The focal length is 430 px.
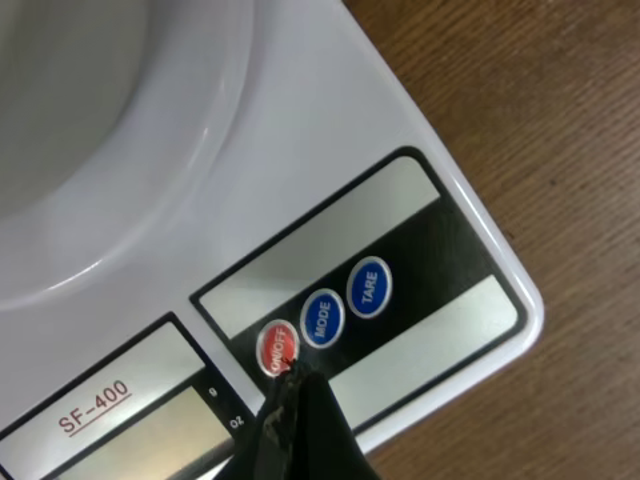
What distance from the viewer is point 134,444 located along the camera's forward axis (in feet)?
0.382

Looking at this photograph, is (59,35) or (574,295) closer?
(59,35)

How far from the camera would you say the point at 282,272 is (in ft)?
0.358

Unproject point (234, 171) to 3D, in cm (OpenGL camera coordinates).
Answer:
(-2.1, 1.7, -10.7)

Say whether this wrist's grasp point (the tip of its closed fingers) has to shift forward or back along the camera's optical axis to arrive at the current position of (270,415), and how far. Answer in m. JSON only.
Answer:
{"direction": "back", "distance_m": 0.023}

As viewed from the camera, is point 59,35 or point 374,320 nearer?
point 59,35

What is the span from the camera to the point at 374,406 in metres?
0.114

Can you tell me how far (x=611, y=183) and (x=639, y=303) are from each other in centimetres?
3.5

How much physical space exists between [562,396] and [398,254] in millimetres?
67

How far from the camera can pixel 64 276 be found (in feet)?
0.325

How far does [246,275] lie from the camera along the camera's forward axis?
0.109 meters

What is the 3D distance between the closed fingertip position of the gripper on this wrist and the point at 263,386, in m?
0.022

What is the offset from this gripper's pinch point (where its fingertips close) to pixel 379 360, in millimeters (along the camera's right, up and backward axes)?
(18, 3, -17)

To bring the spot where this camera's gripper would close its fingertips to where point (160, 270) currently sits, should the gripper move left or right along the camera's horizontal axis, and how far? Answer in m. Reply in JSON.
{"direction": "left", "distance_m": 0.038}

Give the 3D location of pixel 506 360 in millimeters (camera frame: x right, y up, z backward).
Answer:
(48, -31, -112)

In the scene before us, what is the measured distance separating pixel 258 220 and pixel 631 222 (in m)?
0.103

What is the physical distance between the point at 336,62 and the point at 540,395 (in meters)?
0.108

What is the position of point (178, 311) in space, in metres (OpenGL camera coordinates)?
(-0.037, -0.018, -0.111)

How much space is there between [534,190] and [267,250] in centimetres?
7.7

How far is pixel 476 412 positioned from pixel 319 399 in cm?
7.1

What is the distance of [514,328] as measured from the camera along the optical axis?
0.110 meters

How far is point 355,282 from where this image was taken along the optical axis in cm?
10.9

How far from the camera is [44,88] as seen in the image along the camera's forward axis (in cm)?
9.0

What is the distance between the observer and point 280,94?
0.344 ft
